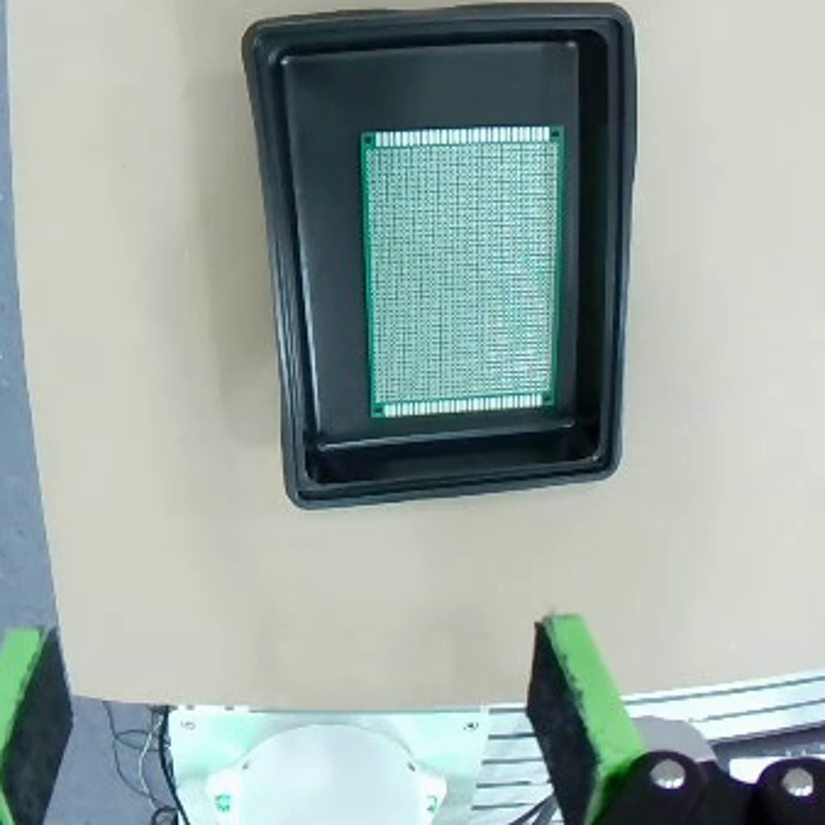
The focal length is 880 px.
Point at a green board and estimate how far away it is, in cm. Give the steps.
Pixel: (462, 206)
Edges: (367, 274), (560, 268)
Size in the image = sqrt((560 - 367)^2 + (274 - 268)^2) = 193 px
Real size: about 8.0 cm
Distance = focal length * real size / size in the image = 880 * 8.0 / 193 = 36.5 cm
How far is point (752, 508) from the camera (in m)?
0.397
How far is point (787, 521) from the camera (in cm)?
40.1
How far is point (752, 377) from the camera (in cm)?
37.0
